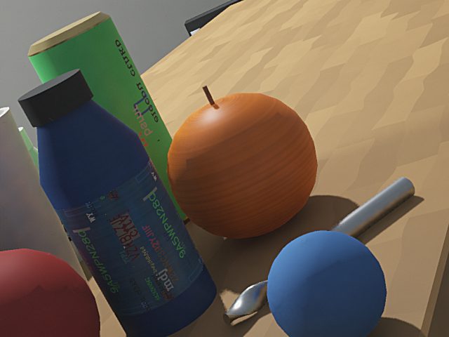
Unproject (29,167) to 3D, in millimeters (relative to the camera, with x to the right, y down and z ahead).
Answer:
(-102, -1, 402)

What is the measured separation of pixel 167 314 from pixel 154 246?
3.2 cm

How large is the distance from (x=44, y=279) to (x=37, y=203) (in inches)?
3.63

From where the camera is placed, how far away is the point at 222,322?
335mm

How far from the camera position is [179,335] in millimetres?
342

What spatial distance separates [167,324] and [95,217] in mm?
60

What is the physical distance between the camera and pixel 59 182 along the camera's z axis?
0.33 metres

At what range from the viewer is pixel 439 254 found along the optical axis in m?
0.31

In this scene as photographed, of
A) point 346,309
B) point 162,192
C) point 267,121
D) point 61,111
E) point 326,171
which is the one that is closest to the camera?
point 346,309

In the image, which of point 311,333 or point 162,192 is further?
point 162,192

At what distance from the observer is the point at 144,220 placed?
33.3 centimetres

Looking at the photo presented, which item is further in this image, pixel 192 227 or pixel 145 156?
pixel 192 227

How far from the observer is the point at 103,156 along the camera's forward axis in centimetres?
32.4

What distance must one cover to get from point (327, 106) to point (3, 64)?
325.2 cm

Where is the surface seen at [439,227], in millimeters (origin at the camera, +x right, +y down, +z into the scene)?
(92, 25, 327)

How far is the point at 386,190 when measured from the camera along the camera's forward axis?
1.174ft

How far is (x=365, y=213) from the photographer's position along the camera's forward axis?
0.35 meters
